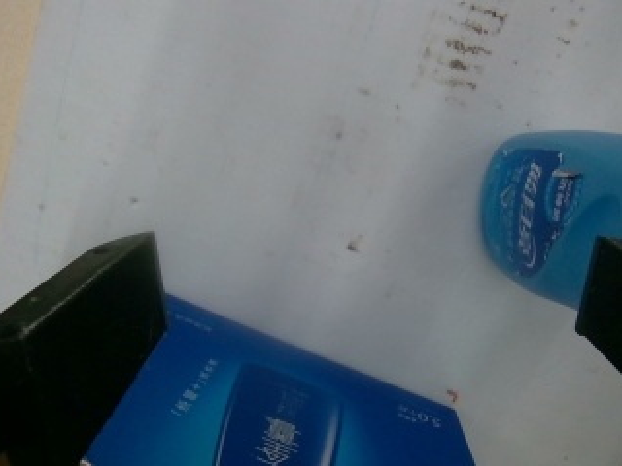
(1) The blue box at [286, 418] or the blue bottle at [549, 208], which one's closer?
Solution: the blue bottle
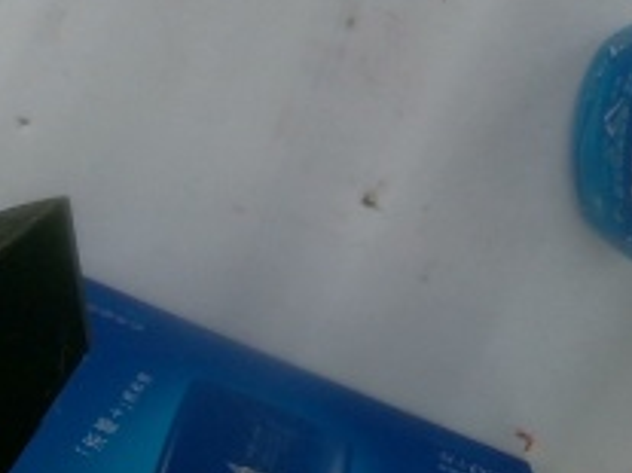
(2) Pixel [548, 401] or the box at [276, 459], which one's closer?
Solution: the box at [276, 459]
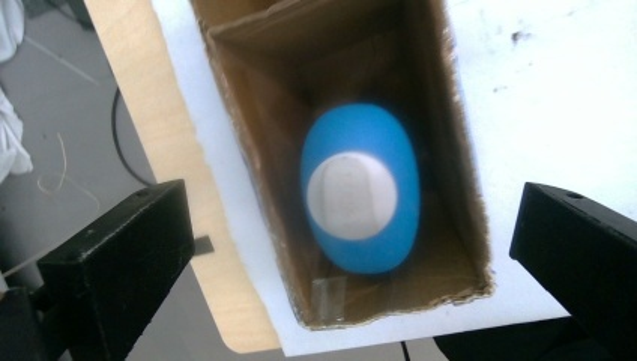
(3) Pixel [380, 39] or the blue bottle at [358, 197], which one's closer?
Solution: the blue bottle at [358, 197]
